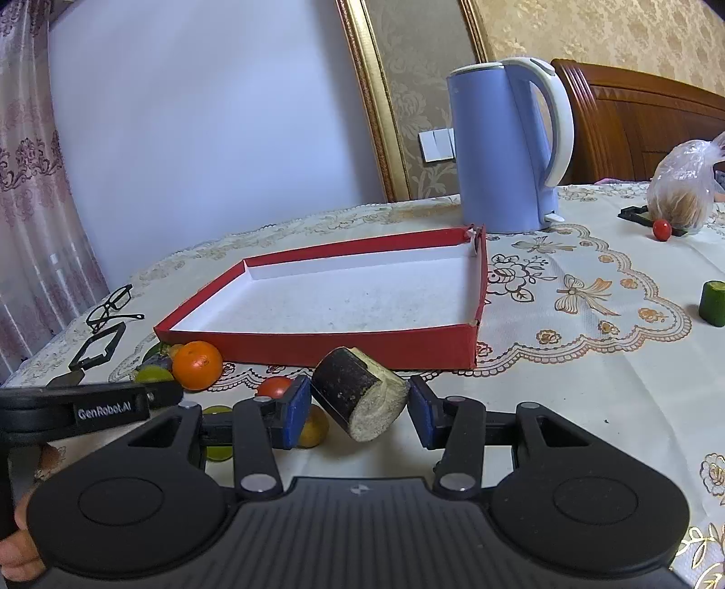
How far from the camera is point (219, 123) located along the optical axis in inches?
36.93

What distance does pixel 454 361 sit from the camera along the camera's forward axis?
0.210 meters

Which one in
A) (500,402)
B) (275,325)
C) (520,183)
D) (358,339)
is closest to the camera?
(500,402)

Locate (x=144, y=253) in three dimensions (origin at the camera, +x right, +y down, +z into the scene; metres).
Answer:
(-0.831, -0.193, 1.131)

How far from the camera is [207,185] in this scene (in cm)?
103.0

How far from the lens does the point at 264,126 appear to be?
0.948 metres

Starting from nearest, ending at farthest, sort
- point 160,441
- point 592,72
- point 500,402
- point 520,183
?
point 160,441
point 500,402
point 520,183
point 592,72

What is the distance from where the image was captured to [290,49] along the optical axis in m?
0.832

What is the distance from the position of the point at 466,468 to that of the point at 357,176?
3.448 feet

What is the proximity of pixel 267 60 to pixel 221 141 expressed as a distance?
306 millimetres

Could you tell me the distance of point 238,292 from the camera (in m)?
0.442

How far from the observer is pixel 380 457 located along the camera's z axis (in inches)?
6.63

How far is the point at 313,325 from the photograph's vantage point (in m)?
0.315

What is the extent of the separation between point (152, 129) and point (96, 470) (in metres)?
1.288

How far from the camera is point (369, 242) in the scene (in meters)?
0.398

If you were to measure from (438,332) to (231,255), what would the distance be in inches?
21.30

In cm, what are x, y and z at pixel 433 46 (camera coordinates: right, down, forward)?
(21.7, -73.3, 75.4)

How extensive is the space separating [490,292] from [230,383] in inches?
9.44

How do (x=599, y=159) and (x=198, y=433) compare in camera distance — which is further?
(x=599, y=159)

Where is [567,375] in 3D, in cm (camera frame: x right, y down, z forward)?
(13.1, 4.6, 17.9)

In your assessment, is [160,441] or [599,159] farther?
[599,159]

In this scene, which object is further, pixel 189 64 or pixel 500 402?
pixel 189 64

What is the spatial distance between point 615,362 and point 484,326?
108 mm
